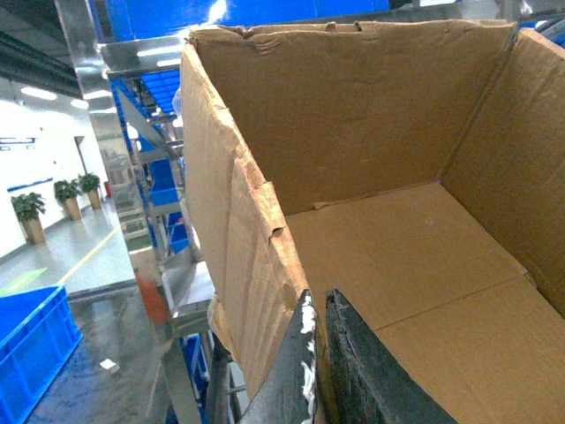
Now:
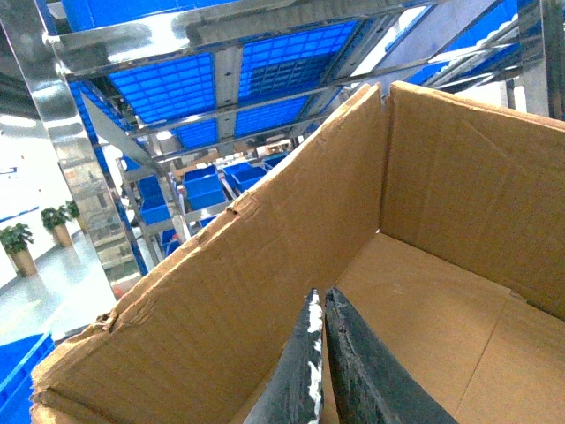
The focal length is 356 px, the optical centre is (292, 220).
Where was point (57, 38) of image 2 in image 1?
[104, 46]
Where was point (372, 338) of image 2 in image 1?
on the gripper
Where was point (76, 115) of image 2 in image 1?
[112, 107]
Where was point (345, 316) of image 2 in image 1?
on the gripper
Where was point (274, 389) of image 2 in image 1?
on the gripper
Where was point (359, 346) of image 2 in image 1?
on the gripper
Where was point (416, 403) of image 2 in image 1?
on the gripper
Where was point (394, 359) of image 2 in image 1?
on the gripper
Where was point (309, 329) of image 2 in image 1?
on the gripper
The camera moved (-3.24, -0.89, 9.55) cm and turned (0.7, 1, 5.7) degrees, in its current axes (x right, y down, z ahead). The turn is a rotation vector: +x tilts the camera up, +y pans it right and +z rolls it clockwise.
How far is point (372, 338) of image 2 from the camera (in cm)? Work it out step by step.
Same point in image 1: it moves with the camera, so can't triangulate
Depth ≈ 7.7 cm
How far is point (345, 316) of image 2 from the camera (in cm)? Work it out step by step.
Same point in image 1: it moves with the camera, so can't triangulate
Depth ≈ 8.4 cm
